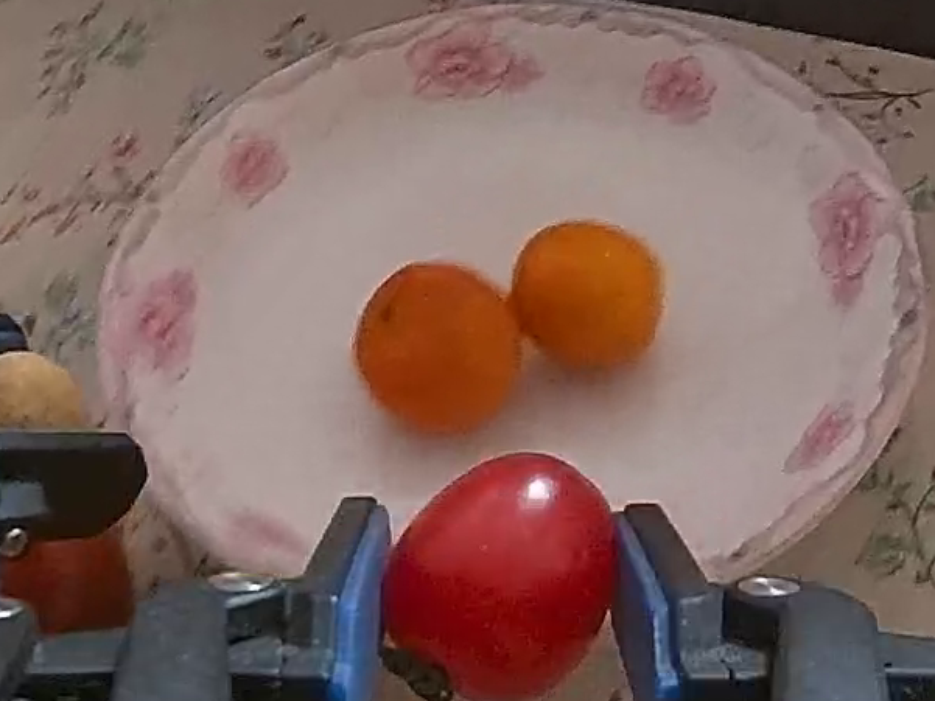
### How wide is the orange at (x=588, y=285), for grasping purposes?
33 mm

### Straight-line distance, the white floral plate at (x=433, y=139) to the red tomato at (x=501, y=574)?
196 mm

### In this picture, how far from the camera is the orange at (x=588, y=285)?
245 mm

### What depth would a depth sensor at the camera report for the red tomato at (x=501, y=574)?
131 mm

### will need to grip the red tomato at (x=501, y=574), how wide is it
25 mm

